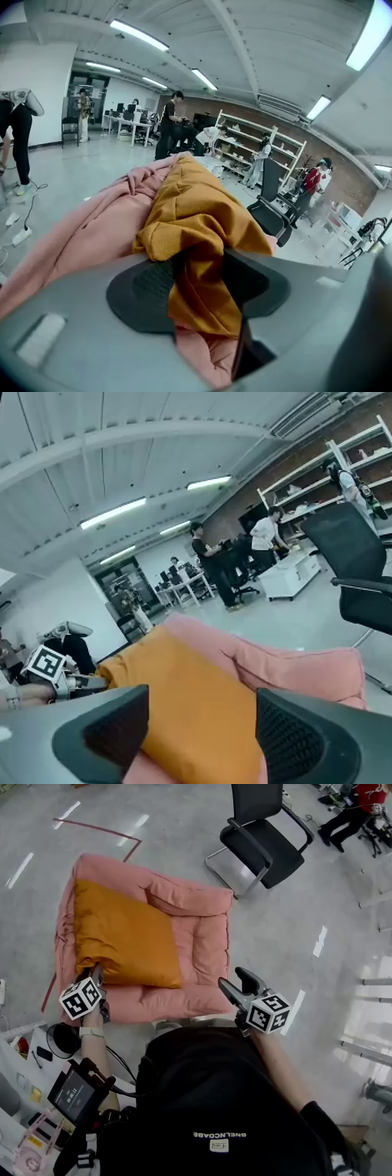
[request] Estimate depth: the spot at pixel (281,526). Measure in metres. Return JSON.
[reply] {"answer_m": 4.0}
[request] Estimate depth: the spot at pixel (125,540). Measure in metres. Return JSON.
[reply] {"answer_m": 5.0}
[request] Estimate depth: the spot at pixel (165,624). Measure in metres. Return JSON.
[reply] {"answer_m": 0.7}
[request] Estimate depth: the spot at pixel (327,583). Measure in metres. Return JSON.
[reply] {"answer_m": 2.0}
